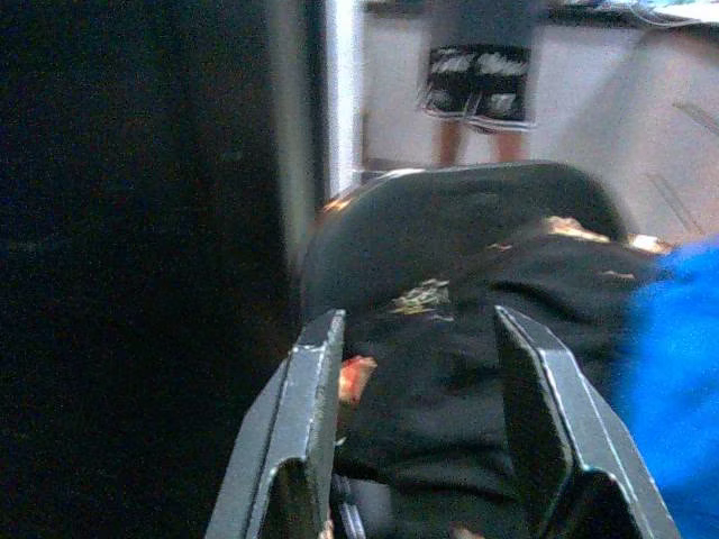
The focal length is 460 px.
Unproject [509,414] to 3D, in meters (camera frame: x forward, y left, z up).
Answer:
(0.098, -0.031, -0.032)

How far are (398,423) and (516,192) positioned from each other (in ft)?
1.007

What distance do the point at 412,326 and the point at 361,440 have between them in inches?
3.32

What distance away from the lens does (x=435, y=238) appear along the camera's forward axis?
1.481 ft

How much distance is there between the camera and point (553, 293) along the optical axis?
0.914ft

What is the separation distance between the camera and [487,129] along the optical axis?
1114 millimetres

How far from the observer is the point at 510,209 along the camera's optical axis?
1.547 ft

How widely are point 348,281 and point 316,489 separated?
35.2 centimetres

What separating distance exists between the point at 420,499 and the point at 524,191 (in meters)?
0.340

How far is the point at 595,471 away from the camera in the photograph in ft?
0.211

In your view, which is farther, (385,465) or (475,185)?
(475,185)

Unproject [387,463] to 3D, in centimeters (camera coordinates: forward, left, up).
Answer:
(25.2, -1.3, -10.9)

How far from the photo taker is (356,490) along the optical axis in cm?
26.0

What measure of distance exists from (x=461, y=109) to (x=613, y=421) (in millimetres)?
1129

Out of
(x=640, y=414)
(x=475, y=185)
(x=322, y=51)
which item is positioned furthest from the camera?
(x=322, y=51)

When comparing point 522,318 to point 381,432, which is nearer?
point 522,318

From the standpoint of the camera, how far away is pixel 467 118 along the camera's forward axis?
1.123 metres

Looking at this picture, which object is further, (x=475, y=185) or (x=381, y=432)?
(x=475, y=185)

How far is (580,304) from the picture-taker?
26.8 cm

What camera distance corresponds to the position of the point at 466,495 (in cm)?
22.7

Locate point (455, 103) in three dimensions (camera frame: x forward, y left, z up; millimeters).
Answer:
(1103, -222, 393)

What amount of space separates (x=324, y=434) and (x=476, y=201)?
415 mm

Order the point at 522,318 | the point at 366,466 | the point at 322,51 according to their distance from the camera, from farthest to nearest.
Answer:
the point at 322,51
the point at 366,466
the point at 522,318
